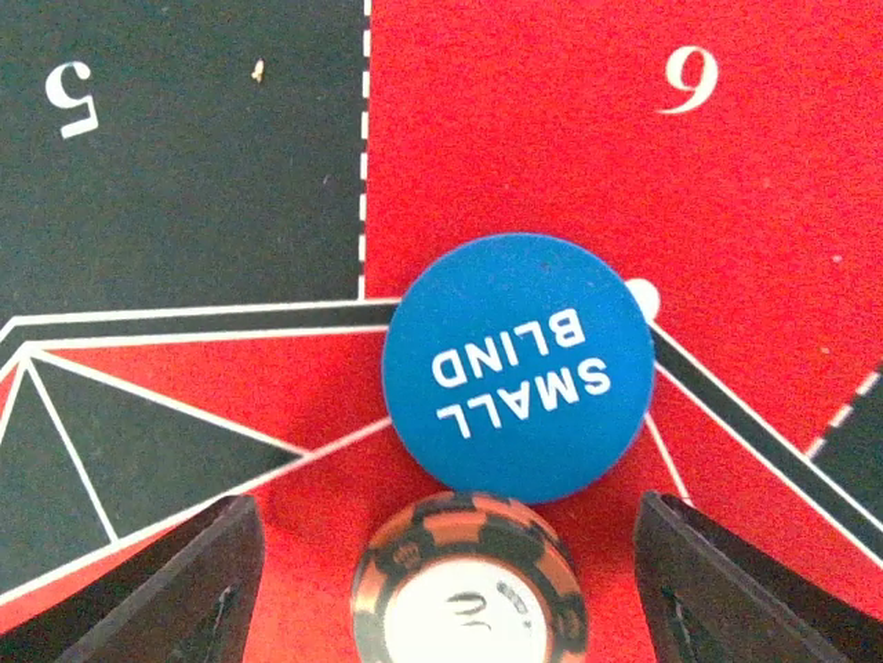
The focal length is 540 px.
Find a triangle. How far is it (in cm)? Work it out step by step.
Location: (155, 462)
Opposite edges: (121, 534), (167, 407)
Span in pixels = √((167 - 121)² + (534 - 407)²) = 135 px
Real span ≈ 2.7 cm
Distance from the camera = focal length · real span / span in pixels = 540 · 2.7 / 135 = 10.8 cm
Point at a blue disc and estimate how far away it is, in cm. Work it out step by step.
Location: (519, 346)
Opposite edges: (385, 340), (651, 391)
Span in pixels = √((651 - 385)² + (391 - 340)²) = 271 px
Real span ≈ 4.8 cm
Distance from the camera = focal length · real span / span in pixels = 540 · 4.8 / 271 = 9.6 cm
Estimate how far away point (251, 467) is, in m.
0.103
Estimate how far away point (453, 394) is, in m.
0.097
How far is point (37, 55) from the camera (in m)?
0.103
